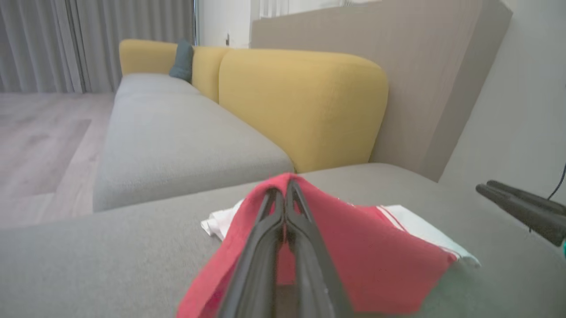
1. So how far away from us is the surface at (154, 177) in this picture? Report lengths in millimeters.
526 mm
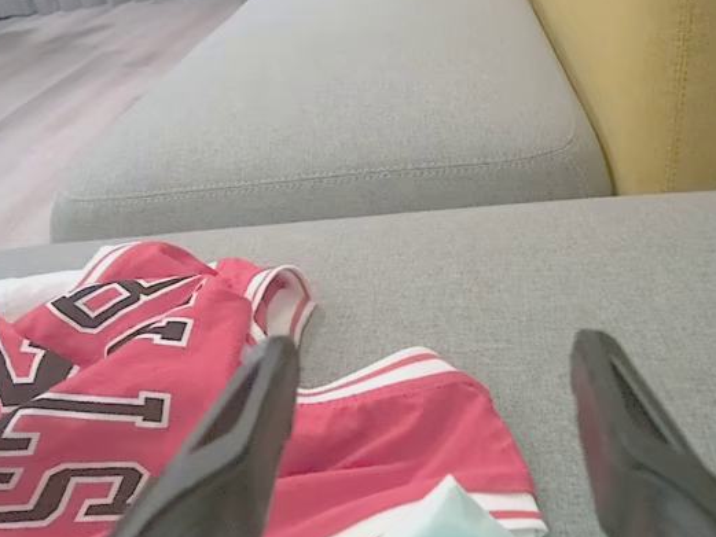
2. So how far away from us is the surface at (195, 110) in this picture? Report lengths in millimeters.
754 mm
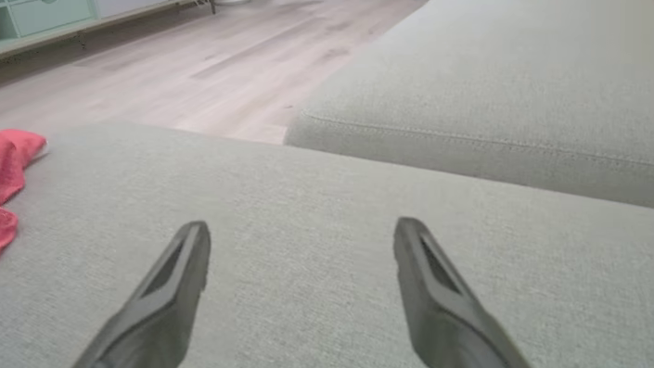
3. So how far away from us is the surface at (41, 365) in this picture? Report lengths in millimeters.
216 mm
